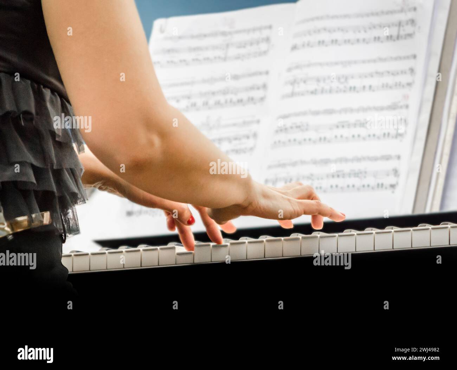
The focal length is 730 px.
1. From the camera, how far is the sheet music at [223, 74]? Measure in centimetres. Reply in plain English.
Judging by eye, the sheet music at [223, 74] is 102.1 cm from the camera.
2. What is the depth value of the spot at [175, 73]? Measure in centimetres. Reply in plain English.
From the lens, the spot at [175, 73] is about 105.2 cm away.
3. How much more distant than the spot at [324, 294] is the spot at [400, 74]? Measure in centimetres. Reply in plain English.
The front-to-back separation from the spot at [324, 294] back to the spot at [400, 74] is 30.5 cm.
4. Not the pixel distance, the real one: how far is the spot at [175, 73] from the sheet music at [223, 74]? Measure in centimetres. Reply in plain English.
The straight-line distance between the spot at [175, 73] and the sheet music at [223, 74] is 7.7 cm.
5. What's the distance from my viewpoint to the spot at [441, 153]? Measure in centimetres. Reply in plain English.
The distance from the camera to the spot at [441, 153] comes out to 88.4 cm.
